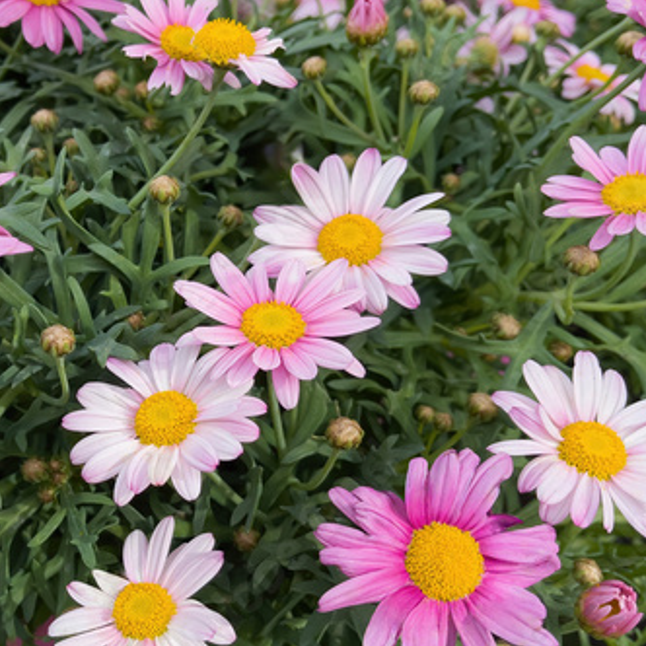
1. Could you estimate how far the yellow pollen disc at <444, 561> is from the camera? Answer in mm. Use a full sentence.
From the lens, the yellow pollen disc at <444, 561> is about 278 mm away.
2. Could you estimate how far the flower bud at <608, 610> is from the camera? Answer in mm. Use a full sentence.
From the lens, the flower bud at <608, 610> is about 301 mm away.
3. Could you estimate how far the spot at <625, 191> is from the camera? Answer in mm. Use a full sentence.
From the lens, the spot at <625, 191> is about 321 mm away.
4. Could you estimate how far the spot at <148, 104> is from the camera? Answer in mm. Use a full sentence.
From the lens, the spot at <148, 104> is about 376 mm away.
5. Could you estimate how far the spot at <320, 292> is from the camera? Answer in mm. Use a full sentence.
From the lens, the spot at <320, 292> is about 298 mm away.
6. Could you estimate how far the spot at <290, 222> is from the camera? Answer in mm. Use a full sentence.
From the lens, the spot at <290, 222> is about 323 mm away.
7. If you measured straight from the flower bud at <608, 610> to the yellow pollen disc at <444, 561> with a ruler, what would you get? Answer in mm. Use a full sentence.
The yellow pollen disc at <444, 561> lies at a distance from the flower bud at <608, 610> of about 49 mm.
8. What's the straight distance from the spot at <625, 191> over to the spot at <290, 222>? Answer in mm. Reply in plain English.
Straight-line distance, the spot at <625, 191> to the spot at <290, 222>: 81 mm.
